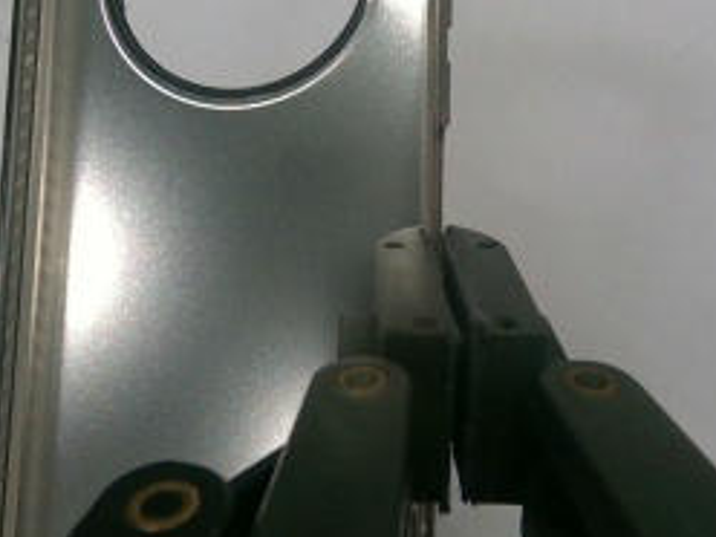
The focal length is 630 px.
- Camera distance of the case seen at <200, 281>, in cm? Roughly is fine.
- It's 10 cm away.
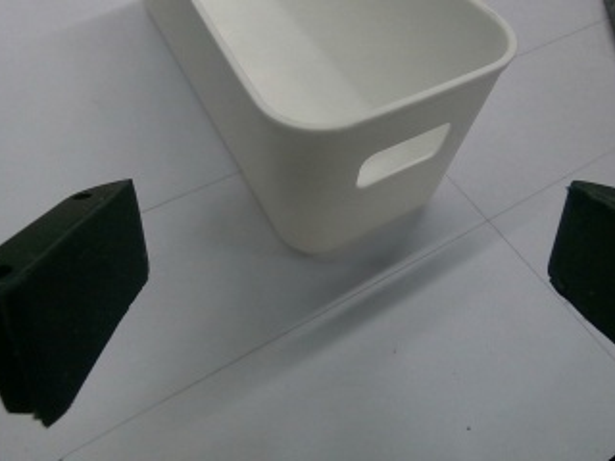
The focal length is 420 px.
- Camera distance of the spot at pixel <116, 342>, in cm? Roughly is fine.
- It's 18 cm away.
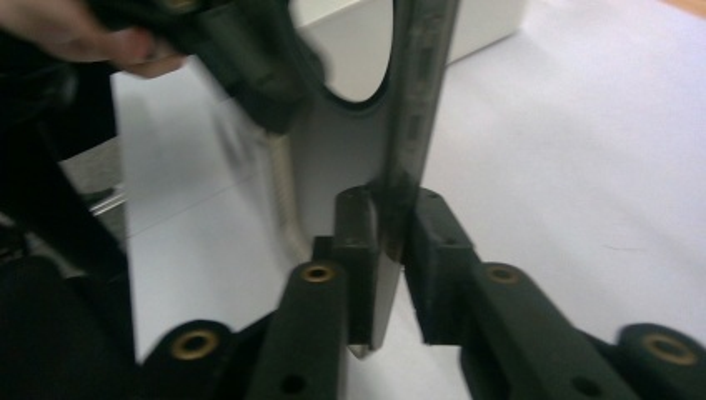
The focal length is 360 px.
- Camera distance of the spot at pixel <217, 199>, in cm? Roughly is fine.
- It's 30 cm away.
